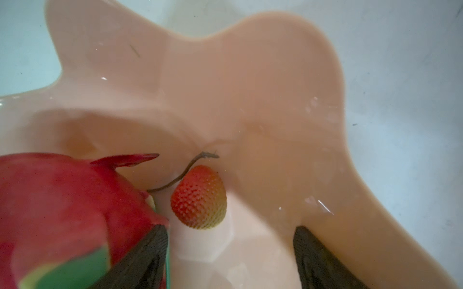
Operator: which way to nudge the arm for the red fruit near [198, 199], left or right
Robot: left
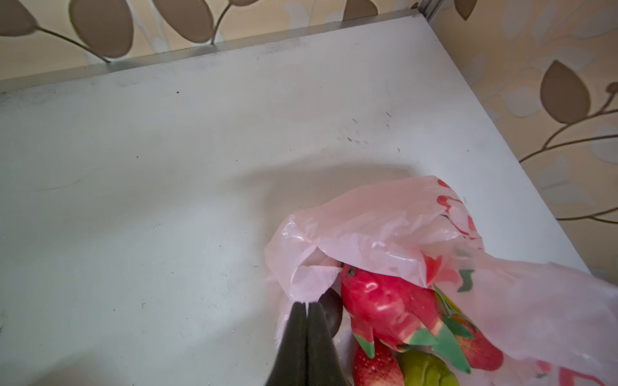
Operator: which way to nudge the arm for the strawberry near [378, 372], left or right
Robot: right
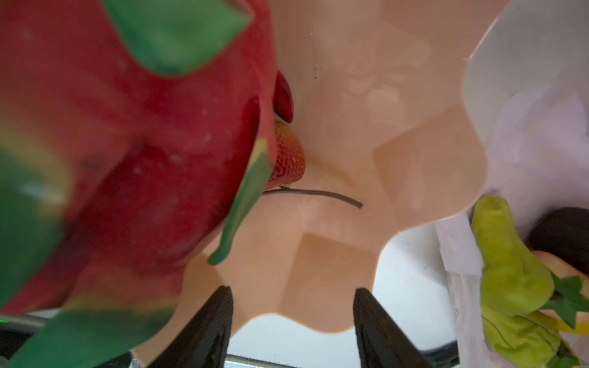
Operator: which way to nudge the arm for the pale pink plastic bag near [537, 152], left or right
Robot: right
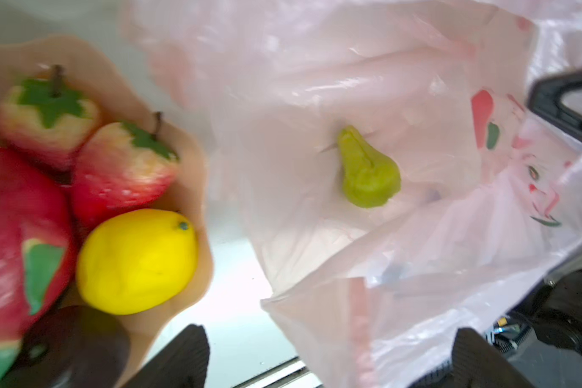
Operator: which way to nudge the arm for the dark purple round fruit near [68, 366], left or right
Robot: left
